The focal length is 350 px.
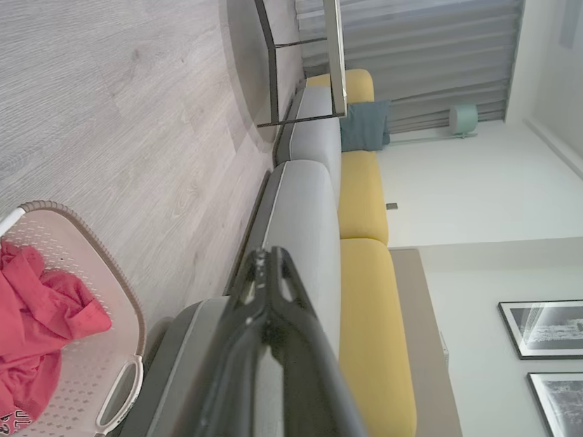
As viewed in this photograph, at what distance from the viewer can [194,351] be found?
2.242ft

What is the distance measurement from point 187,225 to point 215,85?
591 millimetres

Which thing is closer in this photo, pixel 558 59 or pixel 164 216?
pixel 164 216

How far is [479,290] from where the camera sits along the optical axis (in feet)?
8.57

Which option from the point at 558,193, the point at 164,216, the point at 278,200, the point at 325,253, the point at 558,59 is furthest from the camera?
the point at 558,59

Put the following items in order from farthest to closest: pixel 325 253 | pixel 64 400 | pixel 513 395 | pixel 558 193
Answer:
pixel 558 193, pixel 513 395, pixel 325 253, pixel 64 400

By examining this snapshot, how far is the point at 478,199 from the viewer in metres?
2.96

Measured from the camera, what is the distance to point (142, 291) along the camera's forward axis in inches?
29.67

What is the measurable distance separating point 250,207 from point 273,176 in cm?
31.2

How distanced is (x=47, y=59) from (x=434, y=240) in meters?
2.60

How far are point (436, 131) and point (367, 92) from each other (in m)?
1.48

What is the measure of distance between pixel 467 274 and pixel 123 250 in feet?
8.85

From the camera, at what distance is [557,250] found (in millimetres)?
2536

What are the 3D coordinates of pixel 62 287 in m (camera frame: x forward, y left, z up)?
(0.468, 0.325, -0.098)

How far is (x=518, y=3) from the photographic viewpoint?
332.8 cm

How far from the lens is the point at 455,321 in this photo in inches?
96.16

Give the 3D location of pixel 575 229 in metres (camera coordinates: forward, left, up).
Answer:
(2.524, -2.067, -0.082)

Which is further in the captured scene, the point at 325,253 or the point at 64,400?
the point at 325,253

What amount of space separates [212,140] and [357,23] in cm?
310.7

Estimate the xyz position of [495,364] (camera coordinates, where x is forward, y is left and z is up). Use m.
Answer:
(2.156, -1.263, -0.907)

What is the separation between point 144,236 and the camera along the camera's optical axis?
782 millimetres

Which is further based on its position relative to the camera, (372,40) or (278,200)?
(372,40)

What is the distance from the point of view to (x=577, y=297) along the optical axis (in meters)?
2.44
